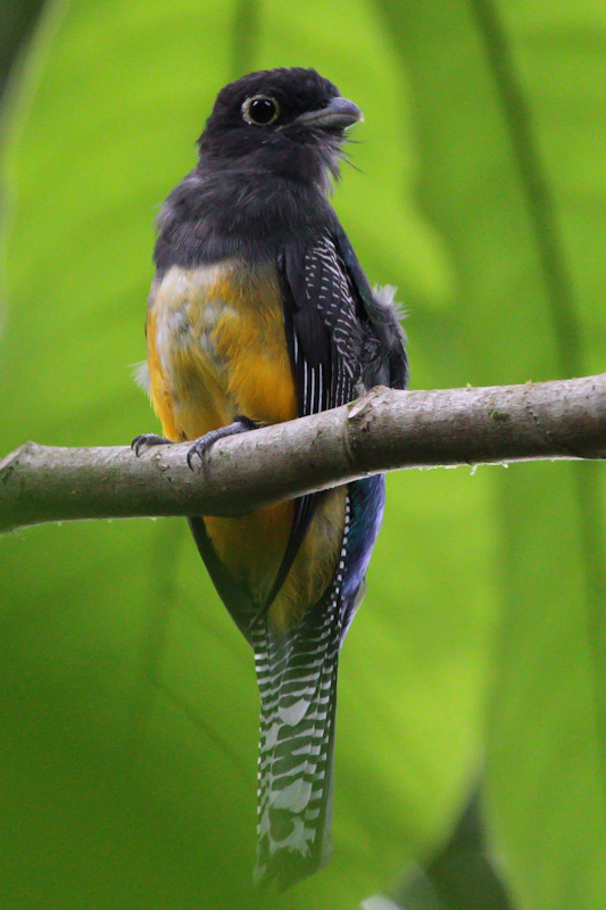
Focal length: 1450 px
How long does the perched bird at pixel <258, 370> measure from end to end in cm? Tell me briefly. close to 22.0 cm
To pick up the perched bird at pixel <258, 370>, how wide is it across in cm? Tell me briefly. Just about 7.5 cm.
